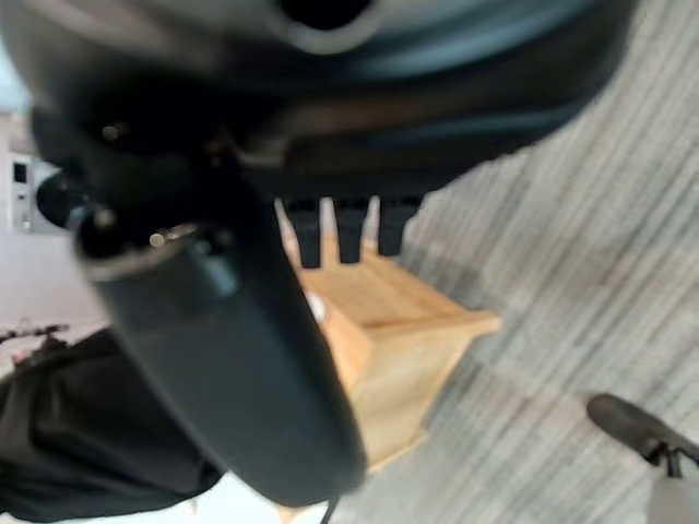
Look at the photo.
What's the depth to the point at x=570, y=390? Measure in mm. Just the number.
568

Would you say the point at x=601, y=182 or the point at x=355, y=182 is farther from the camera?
point at x=601, y=182

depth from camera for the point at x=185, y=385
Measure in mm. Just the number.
63

